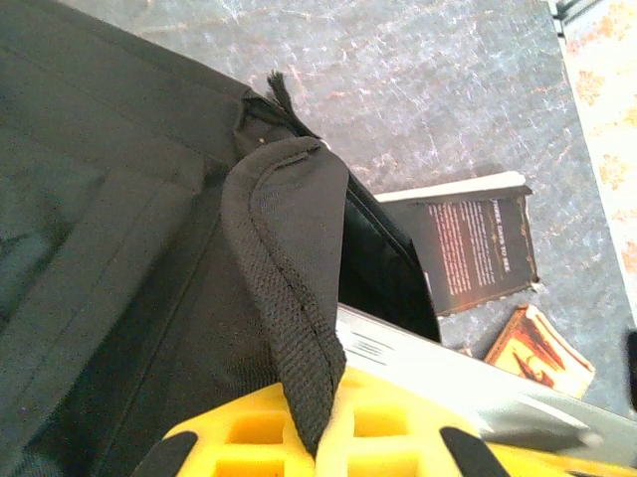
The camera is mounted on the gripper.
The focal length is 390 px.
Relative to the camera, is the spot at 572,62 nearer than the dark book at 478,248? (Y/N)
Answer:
N
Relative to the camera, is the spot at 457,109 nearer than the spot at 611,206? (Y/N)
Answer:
Y
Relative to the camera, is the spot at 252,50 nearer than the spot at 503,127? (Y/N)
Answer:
Y
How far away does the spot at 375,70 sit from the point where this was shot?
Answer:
450 mm
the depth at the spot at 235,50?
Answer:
394 mm
